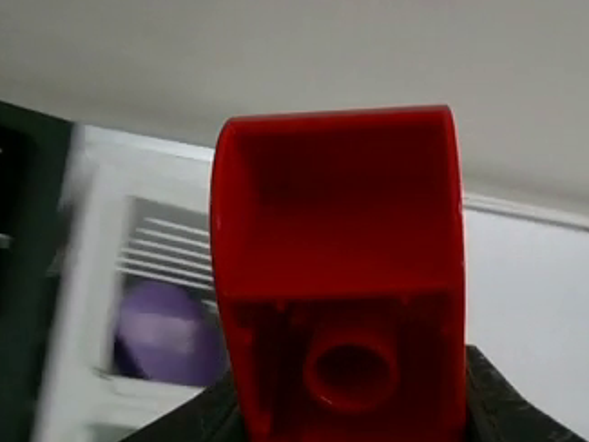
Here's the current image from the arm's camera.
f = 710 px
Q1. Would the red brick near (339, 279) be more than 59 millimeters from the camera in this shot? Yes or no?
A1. yes

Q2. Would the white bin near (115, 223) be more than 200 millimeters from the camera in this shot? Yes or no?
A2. yes

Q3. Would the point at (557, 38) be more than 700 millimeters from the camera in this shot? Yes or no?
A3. no

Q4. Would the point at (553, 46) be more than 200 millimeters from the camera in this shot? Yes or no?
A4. yes

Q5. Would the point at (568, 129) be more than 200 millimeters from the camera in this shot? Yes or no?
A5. yes

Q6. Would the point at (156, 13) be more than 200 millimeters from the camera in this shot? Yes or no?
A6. yes

